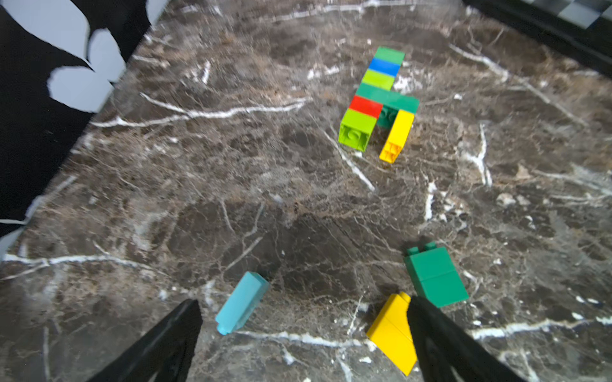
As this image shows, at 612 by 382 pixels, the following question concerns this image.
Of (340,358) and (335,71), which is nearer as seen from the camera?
(340,358)

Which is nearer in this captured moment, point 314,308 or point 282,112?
point 314,308

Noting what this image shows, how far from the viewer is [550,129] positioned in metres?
0.231

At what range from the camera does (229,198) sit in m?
0.228

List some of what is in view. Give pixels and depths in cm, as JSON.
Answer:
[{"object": "dark green brick", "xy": [436, 281], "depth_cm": 17.0}]

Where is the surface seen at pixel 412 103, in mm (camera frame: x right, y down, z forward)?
(115, -78, 220)

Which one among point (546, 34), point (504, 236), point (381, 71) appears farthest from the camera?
point (546, 34)

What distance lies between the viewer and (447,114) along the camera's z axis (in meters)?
0.249

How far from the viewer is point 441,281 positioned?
0.559 feet

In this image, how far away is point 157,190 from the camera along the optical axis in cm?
23.8

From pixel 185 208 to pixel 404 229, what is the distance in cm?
22.3

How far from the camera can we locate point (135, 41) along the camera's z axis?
0.397 m

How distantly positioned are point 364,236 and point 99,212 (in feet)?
0.925

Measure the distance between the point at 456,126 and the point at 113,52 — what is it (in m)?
0.526

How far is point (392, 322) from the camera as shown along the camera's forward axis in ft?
0.533

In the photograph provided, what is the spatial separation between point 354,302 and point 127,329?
0.199 meters

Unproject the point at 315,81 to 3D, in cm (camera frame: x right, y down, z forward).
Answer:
(1.9, -12.9, 28.3)

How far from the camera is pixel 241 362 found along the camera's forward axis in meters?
0.173
